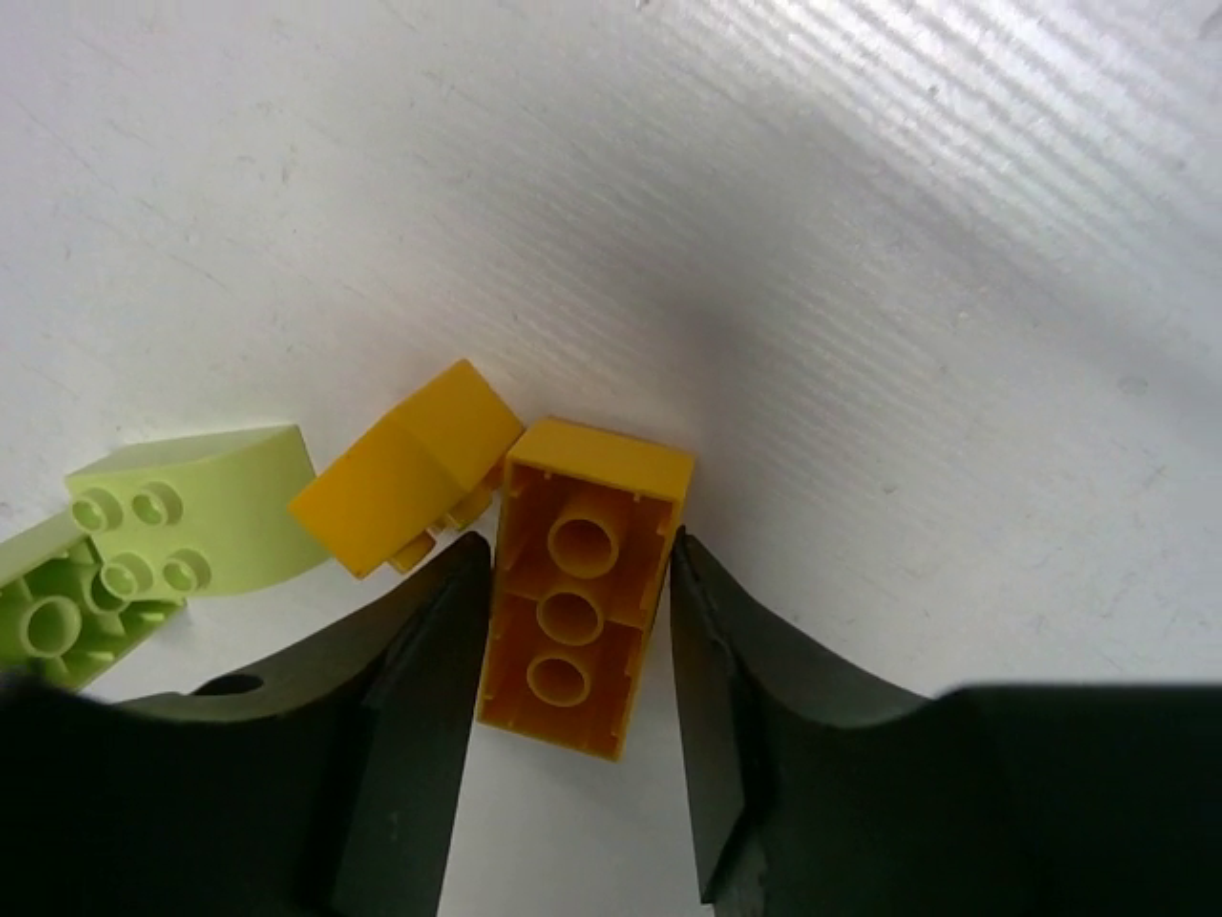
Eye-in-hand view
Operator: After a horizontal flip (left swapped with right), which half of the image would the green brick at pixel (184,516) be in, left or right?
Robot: Right.
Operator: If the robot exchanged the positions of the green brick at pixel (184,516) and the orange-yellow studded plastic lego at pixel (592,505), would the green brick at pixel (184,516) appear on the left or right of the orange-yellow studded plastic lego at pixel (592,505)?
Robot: Right.
